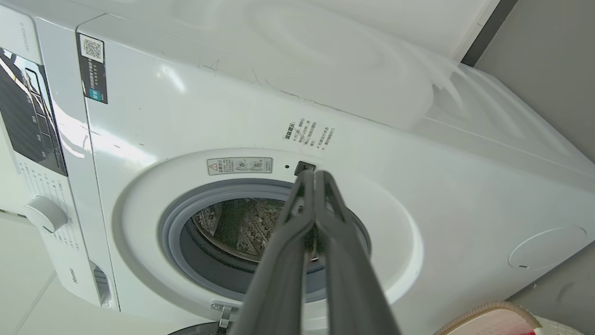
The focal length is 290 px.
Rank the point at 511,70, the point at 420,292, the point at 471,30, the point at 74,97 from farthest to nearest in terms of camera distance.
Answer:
the point at 471,30
the point at 511,70
the point at 420,292
the point at 74,97

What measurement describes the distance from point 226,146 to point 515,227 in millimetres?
404

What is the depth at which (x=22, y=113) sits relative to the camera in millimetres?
326

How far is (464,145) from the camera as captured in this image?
325mm

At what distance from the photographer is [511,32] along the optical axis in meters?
0.710

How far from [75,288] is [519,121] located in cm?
91.2

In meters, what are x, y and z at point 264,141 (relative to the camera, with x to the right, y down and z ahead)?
(-0.036, -0.029, 0.314)

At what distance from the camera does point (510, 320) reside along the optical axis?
16.62 inches

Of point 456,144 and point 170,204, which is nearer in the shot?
point 456,144

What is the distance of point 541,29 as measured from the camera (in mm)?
619

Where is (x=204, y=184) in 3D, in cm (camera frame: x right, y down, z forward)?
(-12.3, 2.2, 38.9)

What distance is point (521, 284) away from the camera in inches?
19.00

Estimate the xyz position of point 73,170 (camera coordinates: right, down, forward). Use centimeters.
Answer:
(-27.9, 0.3, 36.7)

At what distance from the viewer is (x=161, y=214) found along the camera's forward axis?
1.416 ft

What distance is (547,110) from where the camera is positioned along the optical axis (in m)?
0.565

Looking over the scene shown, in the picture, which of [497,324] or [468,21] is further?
[468,21]

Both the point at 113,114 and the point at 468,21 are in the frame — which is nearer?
the point at 113,114

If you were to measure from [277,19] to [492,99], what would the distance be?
443 mm

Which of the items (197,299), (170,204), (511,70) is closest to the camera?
(170,204)

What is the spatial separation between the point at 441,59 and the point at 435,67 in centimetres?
14.1

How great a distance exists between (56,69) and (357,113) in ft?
0.979

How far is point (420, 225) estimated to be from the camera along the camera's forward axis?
0.389 m

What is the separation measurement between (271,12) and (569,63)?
1.959 feet
